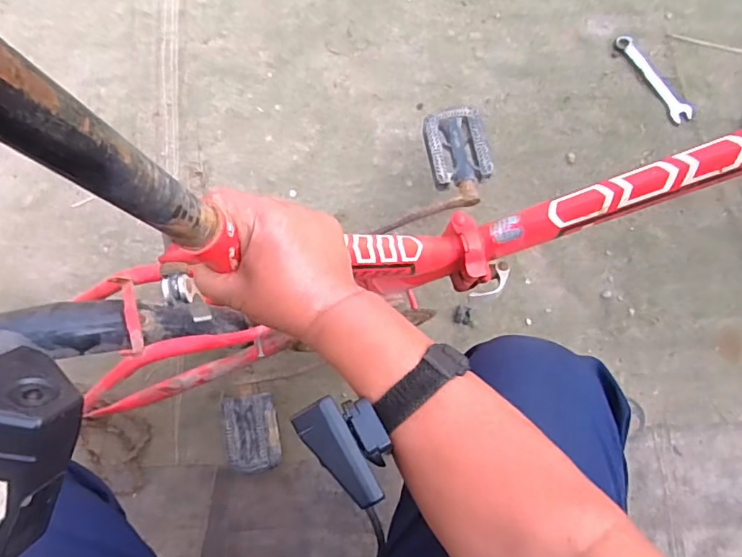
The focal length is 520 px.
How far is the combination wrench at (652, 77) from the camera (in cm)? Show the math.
Edges: (615, 38), (689, 121)
Physical size across the line of sight ≈ 15.8 cm
Apparent size = √((689 − 615)² + (121 − 38)²) = 111 px
Distance = focal length × physical size / apparent size = 520 × 15.8 / 111 = 74.0 cm
